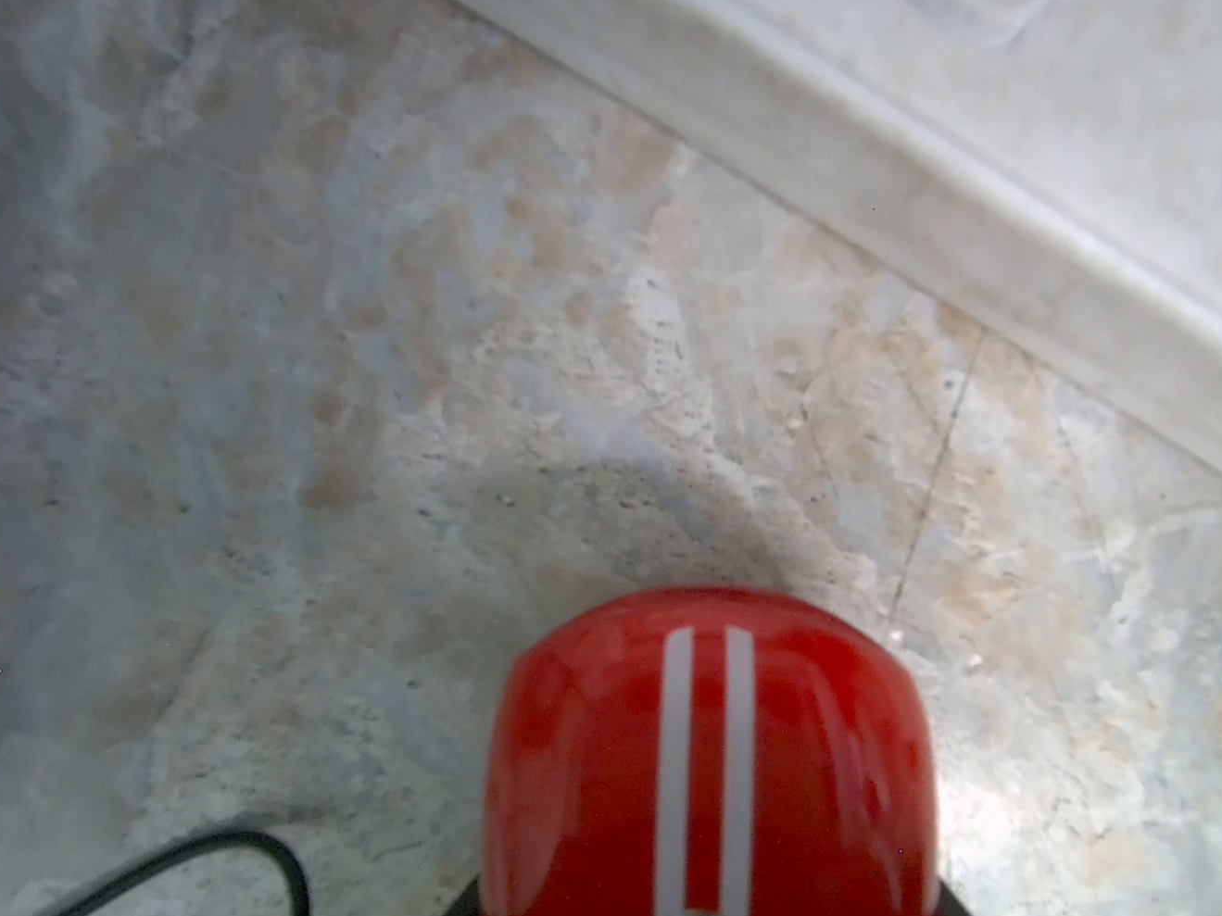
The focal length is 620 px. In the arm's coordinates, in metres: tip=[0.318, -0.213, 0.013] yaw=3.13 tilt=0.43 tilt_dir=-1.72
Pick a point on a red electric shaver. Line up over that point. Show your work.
Red electric shaver: pixel (710, 784)
Where the gripper would land: (703, 884)
Error right in the picture ≈ 0.000 m
Error up in the picture ≈ 0.027 m
Picture right, in the arm's axes = (cos(yaw), sin(yaw)) = (cos(3.13), sin(3.13)) = (-1.000, 0.012)
Picture up, in the arm's axes = (-sin(yaw), cos(yaw)) = (-0.012, -1.000)
Move = error right × picture right + error up × picture up = 0.000 × (-1.000, 0.012) + 0.027 × (-0.012, -1.000) = (0.000, -0.027) m
Goal = tip + move = (0.318, -0.213) + (0.000, -0.027) = (0.318, -0.240) m
Distance to move = √(0.000² + (-0.027)²) = 0.027 m
Lined up already (within 0.02 m)? 0.027 ≥ 0.02, so no
